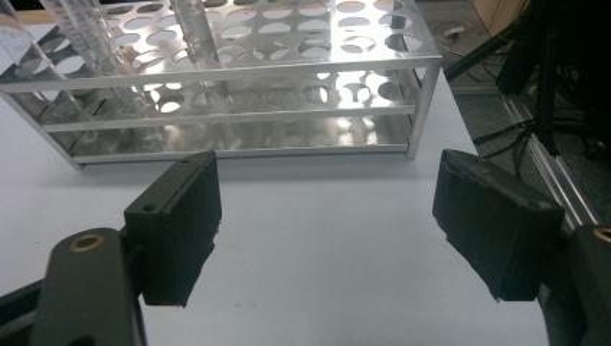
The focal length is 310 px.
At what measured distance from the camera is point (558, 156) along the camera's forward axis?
106.5 cm

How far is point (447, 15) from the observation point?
1820 millimetres

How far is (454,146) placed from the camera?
0.220m

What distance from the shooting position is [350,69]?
16.3 cm

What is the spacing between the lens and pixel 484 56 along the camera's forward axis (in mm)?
1255

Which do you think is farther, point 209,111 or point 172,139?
point 172,139

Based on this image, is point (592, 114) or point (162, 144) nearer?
point (162, 144)

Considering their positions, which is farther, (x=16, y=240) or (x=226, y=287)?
(x=16, y=240)

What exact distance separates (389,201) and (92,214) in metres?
0.190

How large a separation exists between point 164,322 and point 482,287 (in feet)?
0.522

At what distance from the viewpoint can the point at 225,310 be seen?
157 millimetres

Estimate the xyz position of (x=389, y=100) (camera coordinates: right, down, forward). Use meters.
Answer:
(0.053, -0.045, 0.194)

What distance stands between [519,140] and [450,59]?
23.13 inches

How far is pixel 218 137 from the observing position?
0.228 metres

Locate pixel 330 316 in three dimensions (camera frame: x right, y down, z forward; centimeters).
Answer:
(1.2, 7.0, 15.2)

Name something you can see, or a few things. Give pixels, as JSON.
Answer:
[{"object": "metal rack", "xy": [238, 80]}]

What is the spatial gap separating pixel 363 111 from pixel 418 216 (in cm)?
7.0

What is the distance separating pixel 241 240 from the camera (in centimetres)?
18.2
